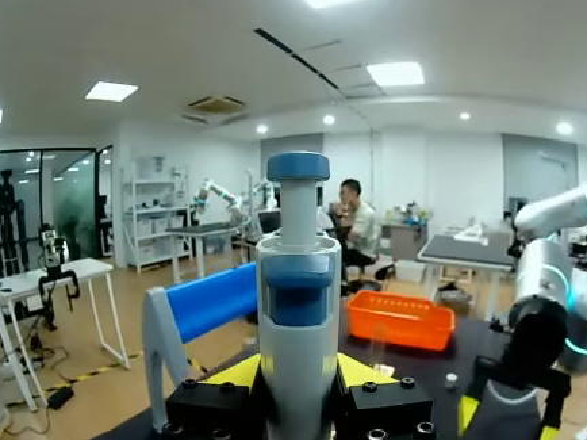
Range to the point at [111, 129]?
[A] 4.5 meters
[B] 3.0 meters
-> A
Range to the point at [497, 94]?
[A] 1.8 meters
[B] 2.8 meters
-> B
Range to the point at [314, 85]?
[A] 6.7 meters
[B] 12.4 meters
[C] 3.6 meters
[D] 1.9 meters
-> C
